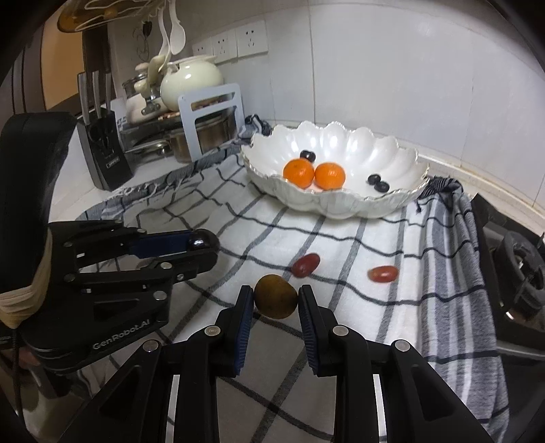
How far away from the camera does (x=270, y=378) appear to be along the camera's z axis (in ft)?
0.43

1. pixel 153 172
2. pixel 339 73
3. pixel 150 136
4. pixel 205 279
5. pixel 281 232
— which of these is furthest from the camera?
pixel 150 136

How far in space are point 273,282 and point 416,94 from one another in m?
0.42

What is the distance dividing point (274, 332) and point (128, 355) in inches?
5.66

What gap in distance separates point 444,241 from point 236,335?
26.3cm

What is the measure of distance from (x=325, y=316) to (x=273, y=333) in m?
0.09

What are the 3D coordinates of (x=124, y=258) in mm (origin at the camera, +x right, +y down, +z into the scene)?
(-207, 34, 231)

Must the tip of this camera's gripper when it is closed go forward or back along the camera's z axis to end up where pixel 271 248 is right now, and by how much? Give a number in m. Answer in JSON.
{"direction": "forward", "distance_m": 0.104}

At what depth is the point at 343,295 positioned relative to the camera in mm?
179

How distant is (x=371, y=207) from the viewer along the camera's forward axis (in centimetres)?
20.2

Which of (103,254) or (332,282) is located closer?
(103,254)

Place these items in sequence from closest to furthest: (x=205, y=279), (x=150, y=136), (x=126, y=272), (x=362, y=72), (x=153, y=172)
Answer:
(x=126, y=272) → (x=205, y=279) → (x=362, y=72) → (x=153, y=172) → (x=150, y=136)

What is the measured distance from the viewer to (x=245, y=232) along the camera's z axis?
0.25 m

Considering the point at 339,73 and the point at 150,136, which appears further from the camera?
the point at 150,136

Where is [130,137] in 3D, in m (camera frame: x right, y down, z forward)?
(-0.499, -0.330, 0.536)

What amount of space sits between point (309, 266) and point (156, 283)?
137 millimetres

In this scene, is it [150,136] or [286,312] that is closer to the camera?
[286,312]

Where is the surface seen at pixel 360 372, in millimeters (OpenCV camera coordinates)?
(27, 45, 53)

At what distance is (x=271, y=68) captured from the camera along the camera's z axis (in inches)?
14.76

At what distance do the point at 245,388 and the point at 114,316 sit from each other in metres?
0.11

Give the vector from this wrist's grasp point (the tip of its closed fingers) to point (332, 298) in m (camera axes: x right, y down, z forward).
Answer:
(0.050, 0.022, 0.050)

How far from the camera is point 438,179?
10.52 inches

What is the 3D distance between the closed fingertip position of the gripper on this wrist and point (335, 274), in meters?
0.09

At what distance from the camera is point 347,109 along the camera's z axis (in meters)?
0.36

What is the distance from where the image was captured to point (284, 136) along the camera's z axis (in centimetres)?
36.7

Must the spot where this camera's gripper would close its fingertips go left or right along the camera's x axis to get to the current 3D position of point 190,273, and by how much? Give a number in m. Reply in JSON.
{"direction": "left", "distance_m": 0.057}

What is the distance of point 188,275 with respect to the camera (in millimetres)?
129
